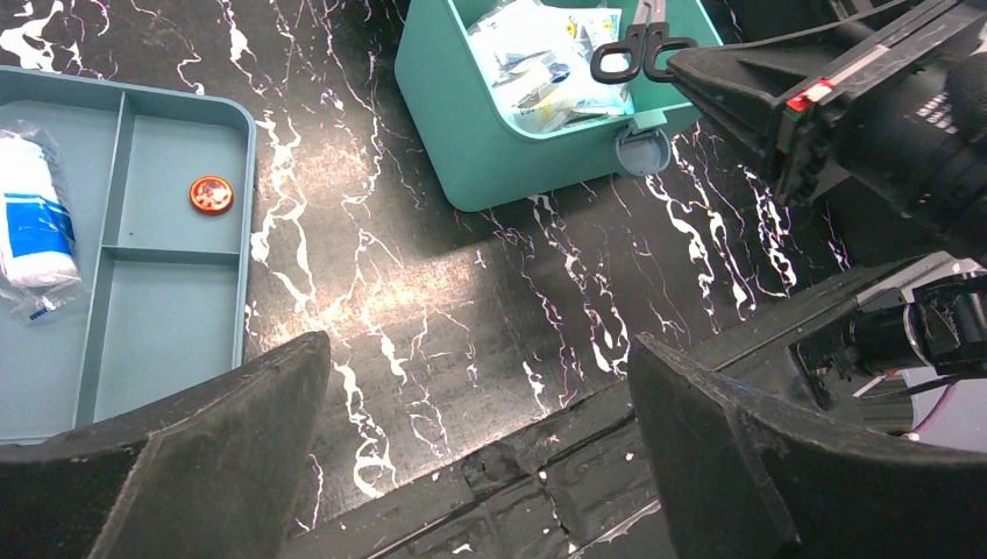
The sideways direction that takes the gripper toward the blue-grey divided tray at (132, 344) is left.
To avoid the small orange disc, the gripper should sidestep right.
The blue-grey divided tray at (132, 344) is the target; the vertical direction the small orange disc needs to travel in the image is down.
